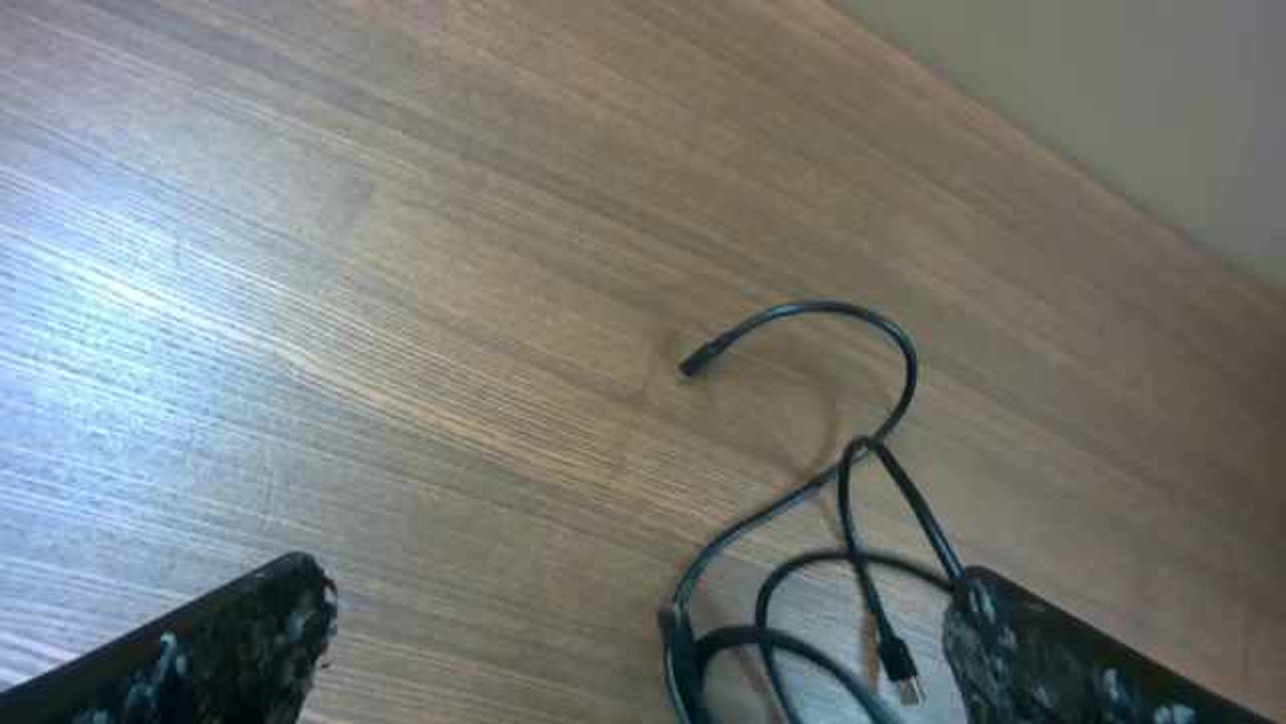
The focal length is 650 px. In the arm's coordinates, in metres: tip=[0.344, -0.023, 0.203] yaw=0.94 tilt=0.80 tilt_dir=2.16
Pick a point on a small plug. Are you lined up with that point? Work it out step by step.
Small plug: at (895, 654)
Where the gripper would land if lowered vertically: (477, 565)
Offset right in the picture ≈ 0.225 m
Offset up in the picture ≈ -0.046 m
Picture right, in the arm's axes = (cos(yaw), sin(yaw)) = (cos(0.94), sin(0.94)) = (0.590, 0.808)
Picture up, in the arm's axes = (-sin(yaw), cos(yaw)) = (-0.808, 0.590)
Move = offset right * picture right + offset up * picture up = 0.225 * (0.590, 0.808) + (-0.046) * (-0.808, 0.590) = (0.170, 0.155) m
Target = tip + move = (0.344, -0.023) + (0.170, 0.155) = (0.514, 0.132) m
Distance to move = sqrt(0.170^2 + 0.155^2) = 0.230 m
Lined up (within 0.02 m)? 0.230 >= 0.02, so no
